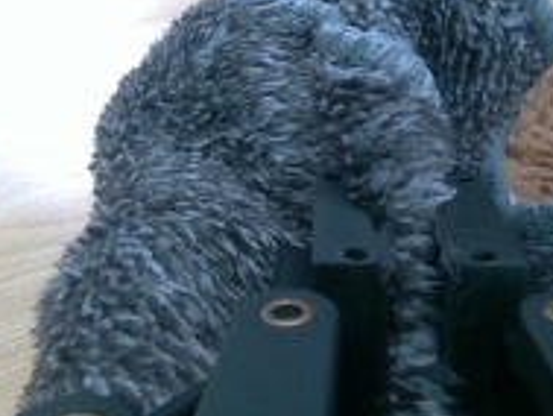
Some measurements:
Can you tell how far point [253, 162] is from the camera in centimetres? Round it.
11cm
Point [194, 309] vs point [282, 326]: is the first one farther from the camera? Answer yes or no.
yes
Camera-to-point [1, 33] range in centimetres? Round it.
38cm
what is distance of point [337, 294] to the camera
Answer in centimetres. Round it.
8cm
